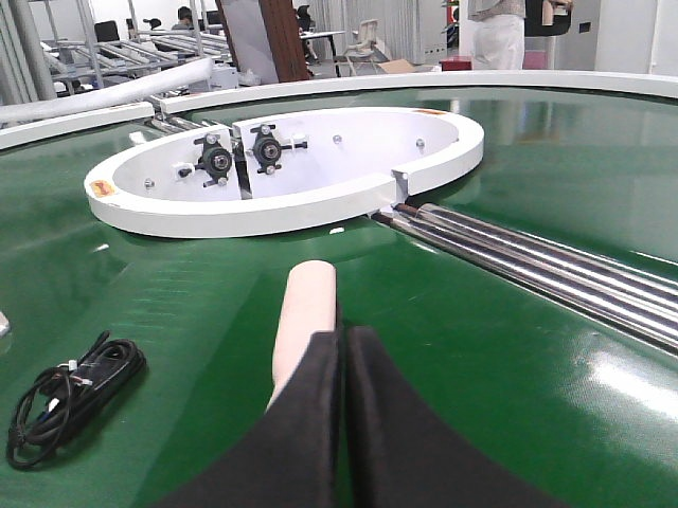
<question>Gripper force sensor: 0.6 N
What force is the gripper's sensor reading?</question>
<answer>The gripper's force sensor reads 0.6 N.</answer>
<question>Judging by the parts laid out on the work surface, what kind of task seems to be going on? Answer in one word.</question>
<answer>Assembly</answer>
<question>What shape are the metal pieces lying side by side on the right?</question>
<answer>Long, straight and thin</answer>
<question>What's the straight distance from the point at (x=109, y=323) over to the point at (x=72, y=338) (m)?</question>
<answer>Approx. 0.032 m.</answer>
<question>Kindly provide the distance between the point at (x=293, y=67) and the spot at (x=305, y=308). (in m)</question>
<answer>Approx. 1.792 m.</answer>
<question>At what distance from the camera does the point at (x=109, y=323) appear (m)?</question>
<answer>Approx. 0.479 m.</answer>
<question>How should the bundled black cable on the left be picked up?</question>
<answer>Grip the whole bundle gently so that no loose loops snag or get pulled.</answer>
